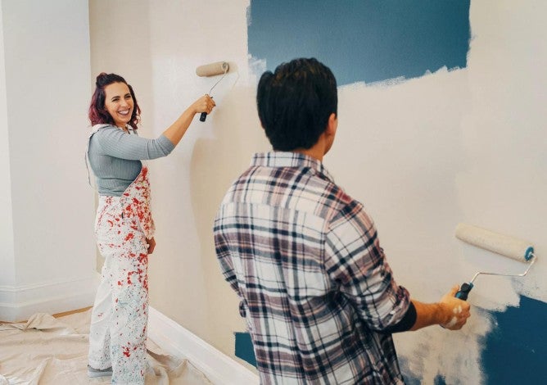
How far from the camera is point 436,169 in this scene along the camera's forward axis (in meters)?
1.16

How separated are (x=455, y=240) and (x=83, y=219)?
8.33ft

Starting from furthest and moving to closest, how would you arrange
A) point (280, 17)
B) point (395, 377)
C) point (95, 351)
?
point (95, 351) → point (280, 17) → point (395, 377)

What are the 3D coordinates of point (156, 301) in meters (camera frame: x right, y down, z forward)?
(-0.62, 0.58, 2.48)

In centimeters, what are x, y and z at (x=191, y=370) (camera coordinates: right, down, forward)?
(-37, 80, 210)

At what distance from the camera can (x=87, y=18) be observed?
2.95m

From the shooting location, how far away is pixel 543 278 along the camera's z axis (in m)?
0.98

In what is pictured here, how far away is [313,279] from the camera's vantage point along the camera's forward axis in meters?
0.81

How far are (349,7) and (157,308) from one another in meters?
1.83

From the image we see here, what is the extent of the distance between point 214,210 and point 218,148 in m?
0.26

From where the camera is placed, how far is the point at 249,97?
169 cm

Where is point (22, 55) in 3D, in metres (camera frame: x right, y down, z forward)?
(-1.45, -0.79, 2.70)

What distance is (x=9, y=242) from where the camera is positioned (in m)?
2.77

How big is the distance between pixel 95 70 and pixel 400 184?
2331 millimetres

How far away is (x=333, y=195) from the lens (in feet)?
2.64

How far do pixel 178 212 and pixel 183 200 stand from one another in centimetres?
8

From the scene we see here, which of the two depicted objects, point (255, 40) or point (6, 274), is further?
point (6, 274)

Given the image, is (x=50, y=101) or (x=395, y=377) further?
(x=50, y=101)

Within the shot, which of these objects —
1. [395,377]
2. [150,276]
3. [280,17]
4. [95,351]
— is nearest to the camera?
[395,377]

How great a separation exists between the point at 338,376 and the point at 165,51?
5.71 ft

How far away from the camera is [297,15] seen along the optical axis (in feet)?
4.81

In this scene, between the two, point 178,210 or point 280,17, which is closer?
point 280,17

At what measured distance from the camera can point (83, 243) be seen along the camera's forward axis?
10.0 ft
